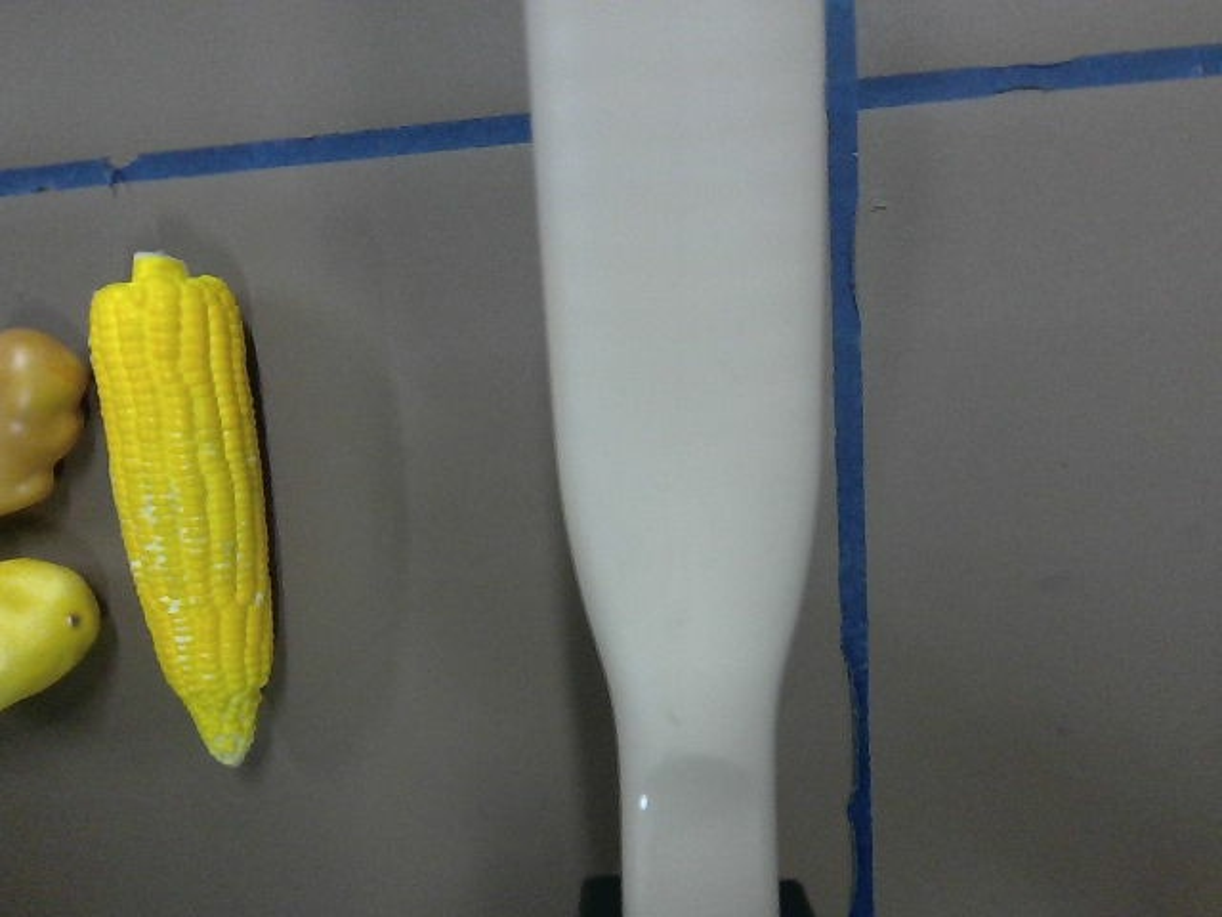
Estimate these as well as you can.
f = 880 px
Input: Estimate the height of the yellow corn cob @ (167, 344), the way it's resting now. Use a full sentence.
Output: As it sits, the yellow corn cob @ (167, 344) is 47 millimeters tall.
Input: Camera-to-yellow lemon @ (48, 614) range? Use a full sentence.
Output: The estimated depth of the yellow lemon @ (48, 614) from the camera is 331 millimeters.
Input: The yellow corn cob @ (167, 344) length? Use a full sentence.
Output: The actual length of the yellow corn cob @ (167, 344) is close to 191 millimeters.
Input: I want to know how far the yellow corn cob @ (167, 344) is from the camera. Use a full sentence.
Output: The z-distance from the camera to the yellow corn cob @ (167, 344) is 294 millimeters.
